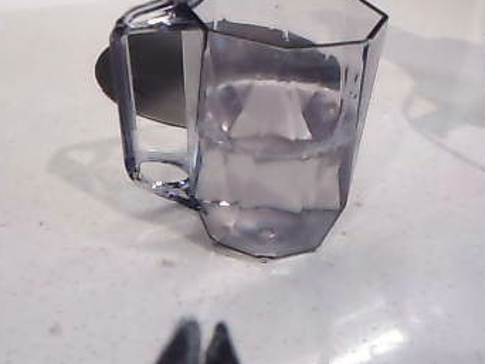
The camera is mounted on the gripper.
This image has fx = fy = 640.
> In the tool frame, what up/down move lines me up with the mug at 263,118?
Down by 0.049 m.
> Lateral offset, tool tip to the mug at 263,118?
Right by 0.006 m.
